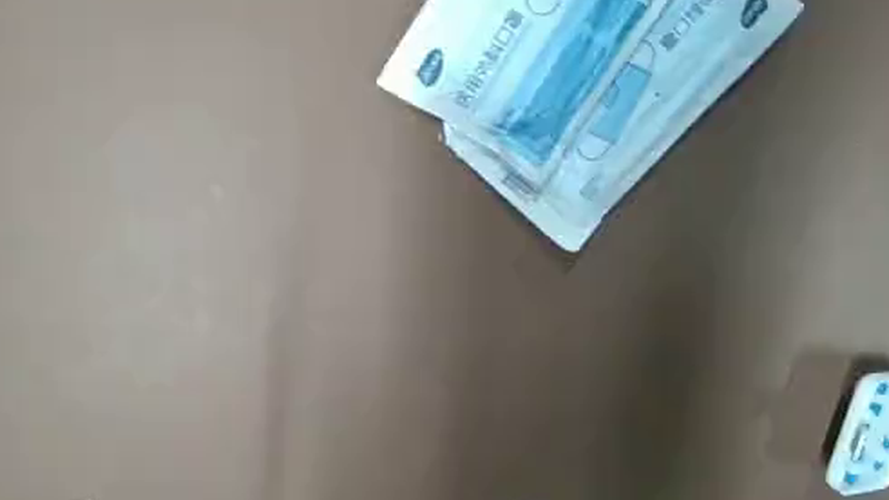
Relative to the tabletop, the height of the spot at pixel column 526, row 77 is 0.02 m.
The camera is 0.55 m above the tabletop.
